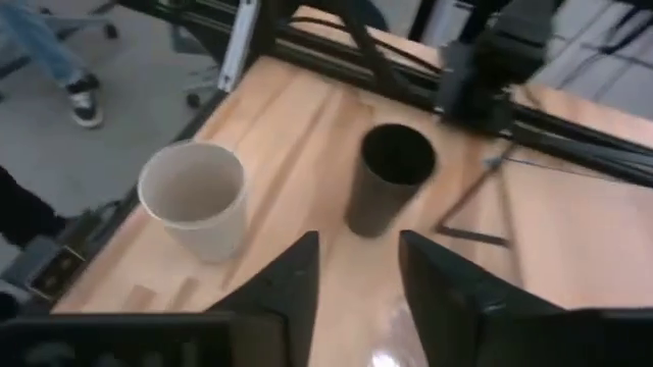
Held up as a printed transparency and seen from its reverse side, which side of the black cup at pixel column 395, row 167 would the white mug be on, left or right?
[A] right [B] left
A
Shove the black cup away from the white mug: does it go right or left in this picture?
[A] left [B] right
B
